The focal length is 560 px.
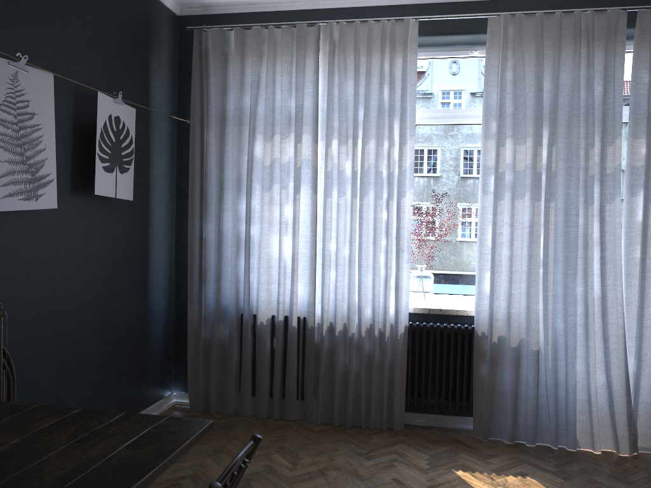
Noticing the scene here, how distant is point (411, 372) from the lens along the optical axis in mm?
3853

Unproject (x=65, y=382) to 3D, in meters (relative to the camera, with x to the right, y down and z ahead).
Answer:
(-1.42, 0.70, 3.07)

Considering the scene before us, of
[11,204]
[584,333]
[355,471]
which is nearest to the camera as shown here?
[11,204]

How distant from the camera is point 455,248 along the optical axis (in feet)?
13.5

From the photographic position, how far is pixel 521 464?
3.35 meters

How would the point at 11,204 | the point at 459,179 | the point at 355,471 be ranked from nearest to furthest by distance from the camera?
the point at 11,204 → the point at 355,471 → the point at 459,179

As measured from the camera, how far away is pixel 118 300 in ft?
11.7

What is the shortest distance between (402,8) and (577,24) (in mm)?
1147

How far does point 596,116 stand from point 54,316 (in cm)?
342

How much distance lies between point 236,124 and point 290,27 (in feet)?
2.50

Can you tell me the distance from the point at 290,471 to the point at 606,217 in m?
2.45

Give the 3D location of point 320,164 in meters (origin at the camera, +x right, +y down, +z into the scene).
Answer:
(-0.04, -0.61, 3.89)

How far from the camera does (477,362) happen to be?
12.3ft

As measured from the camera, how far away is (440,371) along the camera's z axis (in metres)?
3.97

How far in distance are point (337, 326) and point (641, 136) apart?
2280 millimetres

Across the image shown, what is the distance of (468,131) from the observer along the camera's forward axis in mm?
4080

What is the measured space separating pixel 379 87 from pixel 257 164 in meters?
1.01

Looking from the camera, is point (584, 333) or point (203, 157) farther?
point (203, 157)

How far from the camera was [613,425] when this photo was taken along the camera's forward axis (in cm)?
352

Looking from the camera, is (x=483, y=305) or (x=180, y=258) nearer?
(x=483, y=305)

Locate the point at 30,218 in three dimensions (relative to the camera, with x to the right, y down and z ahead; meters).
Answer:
(-1.45, -0.17, 2.77)

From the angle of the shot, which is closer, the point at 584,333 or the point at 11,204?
the point at 11,204

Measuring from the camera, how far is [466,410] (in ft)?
12.9
